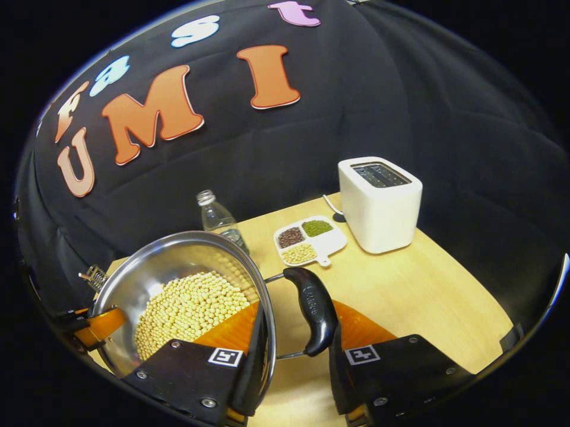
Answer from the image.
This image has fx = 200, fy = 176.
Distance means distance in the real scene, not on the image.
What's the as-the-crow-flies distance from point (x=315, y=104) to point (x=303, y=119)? 7.7 centimetres or so.
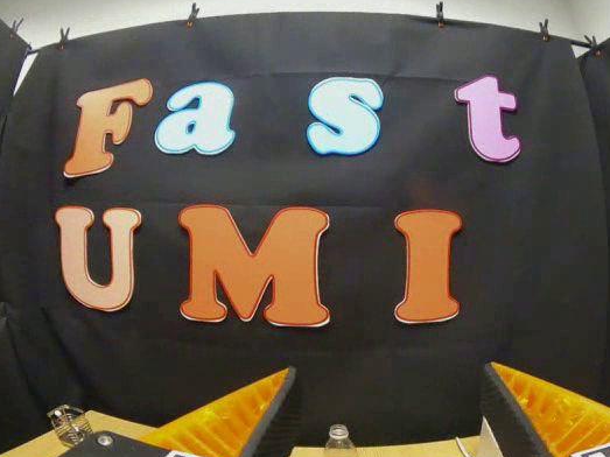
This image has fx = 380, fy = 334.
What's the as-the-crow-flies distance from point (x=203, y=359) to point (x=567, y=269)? 96.1 centimetres or so.
